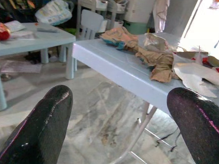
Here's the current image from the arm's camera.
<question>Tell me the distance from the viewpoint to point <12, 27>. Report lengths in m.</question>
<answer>~1.191 m</answer>
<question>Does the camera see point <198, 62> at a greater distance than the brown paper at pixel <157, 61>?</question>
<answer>yes</answer>
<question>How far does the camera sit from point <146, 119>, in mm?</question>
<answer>~783 mm</answer>
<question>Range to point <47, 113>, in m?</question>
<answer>~0.068 m</answer>
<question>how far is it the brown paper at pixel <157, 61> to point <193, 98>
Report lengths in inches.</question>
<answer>~12.1 in</answer>
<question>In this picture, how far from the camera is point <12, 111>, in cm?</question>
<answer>~108.7 cm</answer>
